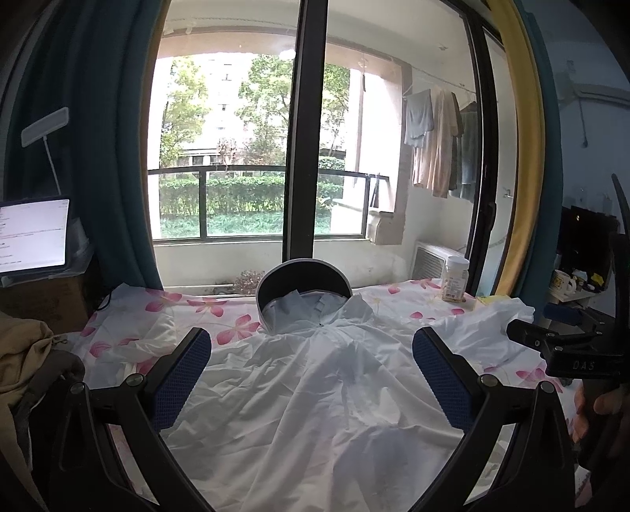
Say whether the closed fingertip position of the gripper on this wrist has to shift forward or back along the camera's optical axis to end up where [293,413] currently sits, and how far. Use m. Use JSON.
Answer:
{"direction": "forward", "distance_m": 0.124}

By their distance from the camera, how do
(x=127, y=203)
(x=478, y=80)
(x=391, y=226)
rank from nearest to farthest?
(x=127, y=203)
(x=478, y=80)
(x=391, y=226)

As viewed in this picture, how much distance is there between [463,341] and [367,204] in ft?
6.683

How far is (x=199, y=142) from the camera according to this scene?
1645mm

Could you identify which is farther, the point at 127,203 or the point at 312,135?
the point at 312,135

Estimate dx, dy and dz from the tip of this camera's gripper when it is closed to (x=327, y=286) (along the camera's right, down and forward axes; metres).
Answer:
(0.037, 0.036, 0.449)

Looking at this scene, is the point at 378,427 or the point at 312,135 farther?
the point at 312,135

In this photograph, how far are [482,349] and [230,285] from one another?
70.90 inches

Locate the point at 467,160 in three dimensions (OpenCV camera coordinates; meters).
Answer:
(1.164, -0.725, 1.449)

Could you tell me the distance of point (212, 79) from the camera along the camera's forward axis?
1387mm

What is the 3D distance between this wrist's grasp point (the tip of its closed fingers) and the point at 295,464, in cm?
20.0

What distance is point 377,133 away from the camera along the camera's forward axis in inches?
80.30

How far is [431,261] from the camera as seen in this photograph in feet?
7.011

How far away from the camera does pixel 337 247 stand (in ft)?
7.168

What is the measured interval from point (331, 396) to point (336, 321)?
0.618 ft

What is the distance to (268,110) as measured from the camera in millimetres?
1656

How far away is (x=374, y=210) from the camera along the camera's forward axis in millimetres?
2241

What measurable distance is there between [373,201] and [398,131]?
74.6 centimetres

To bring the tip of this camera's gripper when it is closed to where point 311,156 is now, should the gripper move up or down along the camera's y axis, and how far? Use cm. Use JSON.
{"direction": "up", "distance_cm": 28.7}

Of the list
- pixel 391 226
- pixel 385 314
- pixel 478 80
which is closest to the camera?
pixel 385 314

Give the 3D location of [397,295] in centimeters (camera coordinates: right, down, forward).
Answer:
(22.4, 10.1, 60.7)

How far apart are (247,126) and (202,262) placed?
1.162 m

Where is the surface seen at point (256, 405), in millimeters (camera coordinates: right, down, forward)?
(-71, 189, 263)

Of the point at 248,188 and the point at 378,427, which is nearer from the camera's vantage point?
the point at 378,427

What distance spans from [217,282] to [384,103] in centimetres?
224.4

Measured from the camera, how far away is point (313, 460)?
19.7cm

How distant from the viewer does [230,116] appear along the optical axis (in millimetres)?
1620
